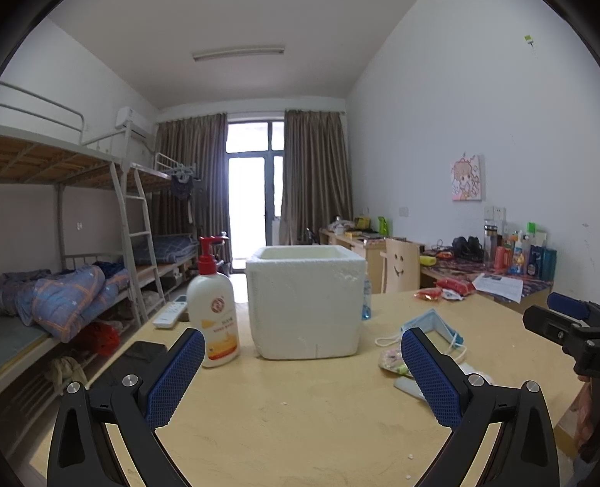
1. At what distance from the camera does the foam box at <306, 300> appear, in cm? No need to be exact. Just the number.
33
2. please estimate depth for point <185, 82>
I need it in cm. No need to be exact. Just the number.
272
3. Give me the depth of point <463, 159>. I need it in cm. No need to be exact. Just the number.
127
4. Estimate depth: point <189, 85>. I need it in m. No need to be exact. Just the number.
2.83
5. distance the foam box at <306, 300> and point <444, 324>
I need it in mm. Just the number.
270
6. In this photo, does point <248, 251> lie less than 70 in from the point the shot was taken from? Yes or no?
No
